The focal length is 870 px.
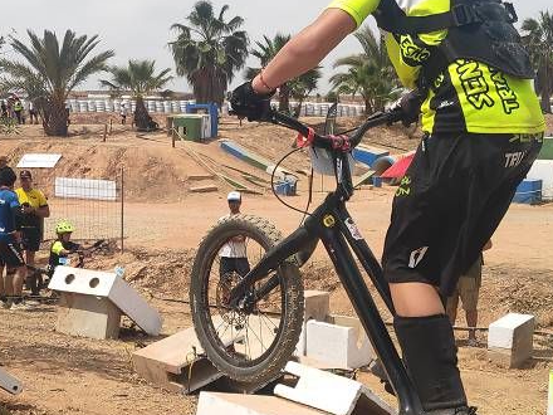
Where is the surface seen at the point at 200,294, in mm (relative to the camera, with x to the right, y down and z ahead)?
(-396, 453, 4496)

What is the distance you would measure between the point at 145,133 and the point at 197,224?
23.2 metres

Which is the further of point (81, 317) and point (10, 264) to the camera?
point (10, 264)

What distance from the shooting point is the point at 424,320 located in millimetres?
3129

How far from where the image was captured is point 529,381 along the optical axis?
1026 centimetres

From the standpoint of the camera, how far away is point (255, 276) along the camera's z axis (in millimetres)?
4131

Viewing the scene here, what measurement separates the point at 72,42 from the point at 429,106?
4107 centimetres

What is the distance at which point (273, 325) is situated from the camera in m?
4.30

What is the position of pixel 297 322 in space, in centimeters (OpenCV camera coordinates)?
(9, 53, 401)

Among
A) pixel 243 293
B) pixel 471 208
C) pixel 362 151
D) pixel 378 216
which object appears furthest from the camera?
pixel 362 151

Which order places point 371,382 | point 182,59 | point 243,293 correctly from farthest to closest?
point 182,59
point 371,382
point 243,293

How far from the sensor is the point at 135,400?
7.23 metres

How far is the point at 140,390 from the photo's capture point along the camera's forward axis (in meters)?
7.67

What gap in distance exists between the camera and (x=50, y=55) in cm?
4193

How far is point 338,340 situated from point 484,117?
6.87 metres

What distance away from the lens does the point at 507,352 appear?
35.6ft

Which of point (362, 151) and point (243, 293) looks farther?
point (362, 151)

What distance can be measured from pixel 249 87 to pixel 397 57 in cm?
66

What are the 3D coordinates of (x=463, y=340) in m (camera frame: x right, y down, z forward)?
(2.55, 1.82, 12.08)

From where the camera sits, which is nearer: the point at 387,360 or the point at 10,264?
the point at 387,360

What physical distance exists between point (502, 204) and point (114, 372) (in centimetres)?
614

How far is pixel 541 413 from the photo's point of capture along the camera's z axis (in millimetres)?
8962

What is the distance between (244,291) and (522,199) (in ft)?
90.5
